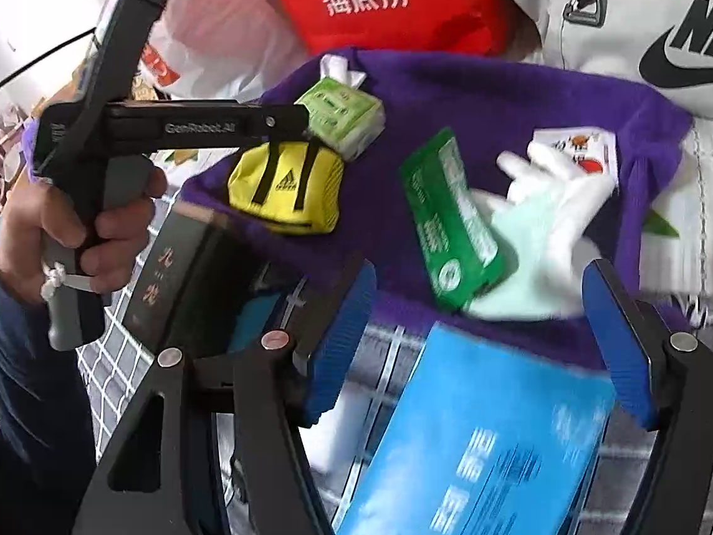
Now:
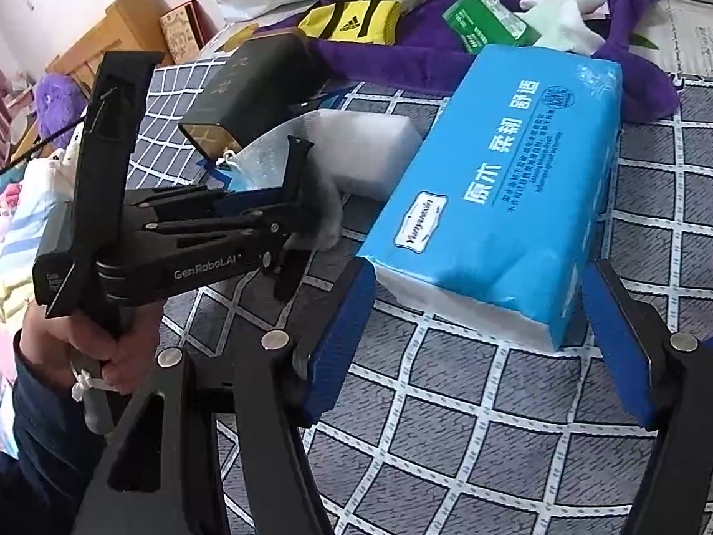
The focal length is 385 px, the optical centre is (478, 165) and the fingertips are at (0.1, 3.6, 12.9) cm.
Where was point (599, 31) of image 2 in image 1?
[603, 234]
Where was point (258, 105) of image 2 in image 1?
[190, 317]
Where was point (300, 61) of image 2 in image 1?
[230, 245]
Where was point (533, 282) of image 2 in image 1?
out of view
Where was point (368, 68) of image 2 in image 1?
[308, 265]
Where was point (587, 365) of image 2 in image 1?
out of view
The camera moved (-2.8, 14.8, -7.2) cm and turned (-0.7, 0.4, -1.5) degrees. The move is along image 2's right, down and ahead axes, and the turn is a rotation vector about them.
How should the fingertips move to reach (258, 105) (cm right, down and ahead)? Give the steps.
Match in image 1: (190, 317)
Lens distortion: too large to triangulate
Depth ≈ 26.3 cm
Right of the camera ≈ -17.3 cm
Down from the camera ≈ -4.7 cm
Offset = (right, down, depth) - fingertips = (-17.3, -4.7, 26.3) - (0.1, 3.6, 12.9) = (-17.4, -8.3, 13.4) cm
Between the fingers? no
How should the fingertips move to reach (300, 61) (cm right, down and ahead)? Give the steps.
Match in image 1: (230, 245)
Lens distortion: too large to triangulate
Depth ≈ 30.1 cm
Right of the camera ≈ -15.5 cm
Down from the camera ≈ -9.0 cm
Offset = (right, down, depth) - fingertips = (-15.5, -9.0, 30.1) - (0.1, 3.6, 12.9) = (-15.6, -12.6, 17.2) cm
Between the fingers? no
